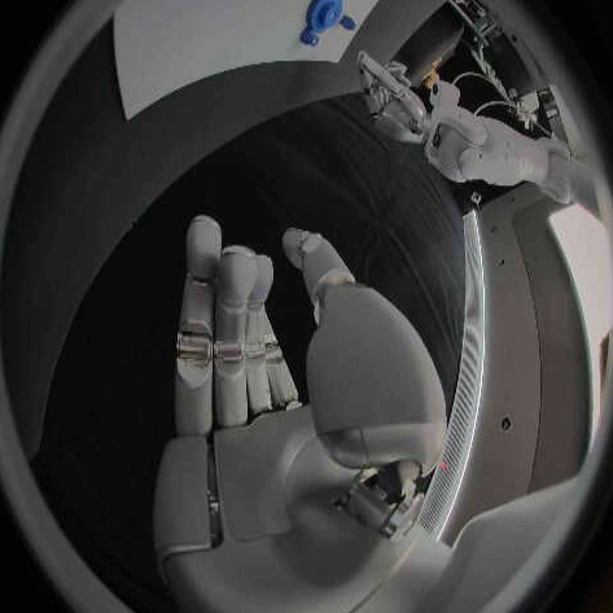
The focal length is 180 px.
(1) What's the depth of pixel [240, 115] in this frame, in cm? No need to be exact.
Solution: About 19 centimetres.
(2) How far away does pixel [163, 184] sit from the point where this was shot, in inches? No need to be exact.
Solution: About 6 inches.
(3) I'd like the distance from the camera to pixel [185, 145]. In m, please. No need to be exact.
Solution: About 0.15 metres.
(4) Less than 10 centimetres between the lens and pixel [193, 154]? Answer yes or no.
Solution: No.
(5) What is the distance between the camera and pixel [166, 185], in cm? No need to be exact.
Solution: About 16 centimetres.
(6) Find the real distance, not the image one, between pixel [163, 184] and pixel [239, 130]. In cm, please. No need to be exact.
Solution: About 13 centimetres.
